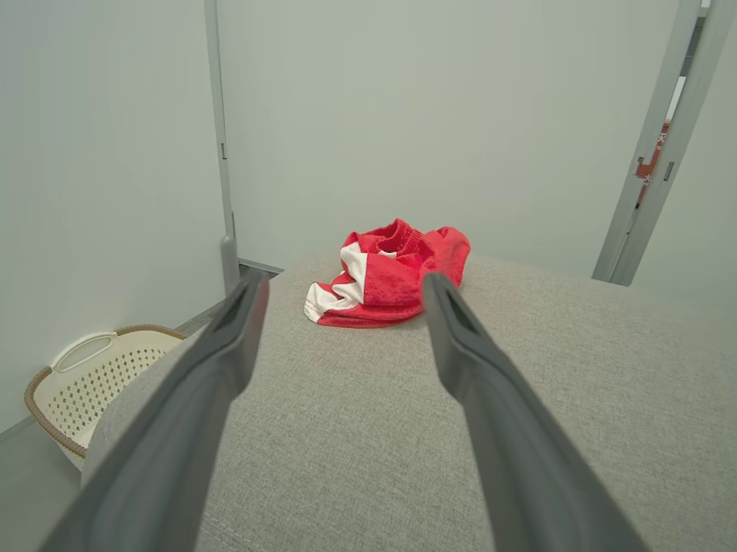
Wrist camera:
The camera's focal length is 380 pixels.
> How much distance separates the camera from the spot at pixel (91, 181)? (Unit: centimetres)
58.5 centimetres
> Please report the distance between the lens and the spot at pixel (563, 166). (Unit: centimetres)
77.8 centimetres
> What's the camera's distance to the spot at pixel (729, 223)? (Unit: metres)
0.719 metres
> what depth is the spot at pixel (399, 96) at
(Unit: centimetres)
82.7 centimetres
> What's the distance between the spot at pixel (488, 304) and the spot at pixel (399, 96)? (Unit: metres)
0.586 metres
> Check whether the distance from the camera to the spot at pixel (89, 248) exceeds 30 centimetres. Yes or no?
yes
